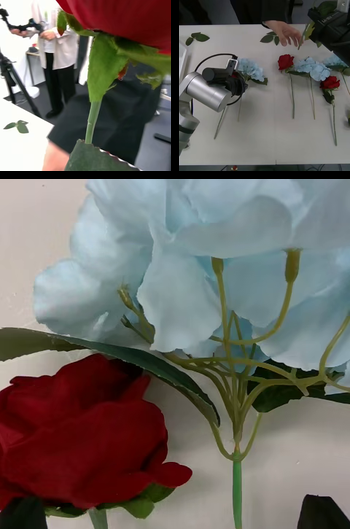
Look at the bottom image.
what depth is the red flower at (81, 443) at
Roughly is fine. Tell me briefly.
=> About 0.10 meters from the camera.
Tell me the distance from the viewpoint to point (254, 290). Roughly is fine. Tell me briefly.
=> About 0.09 meters.
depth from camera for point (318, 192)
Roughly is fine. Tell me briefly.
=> 0.07 meters from the camera.
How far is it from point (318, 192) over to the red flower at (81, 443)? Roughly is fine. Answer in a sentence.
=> The distance is about 0.10 meters.
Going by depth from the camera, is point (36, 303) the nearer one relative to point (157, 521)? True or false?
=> True
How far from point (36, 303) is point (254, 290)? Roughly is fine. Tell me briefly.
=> About 0.08 meters.
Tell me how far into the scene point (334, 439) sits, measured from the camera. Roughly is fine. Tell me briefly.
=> Close to 0.17 meters.
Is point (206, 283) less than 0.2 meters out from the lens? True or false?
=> True
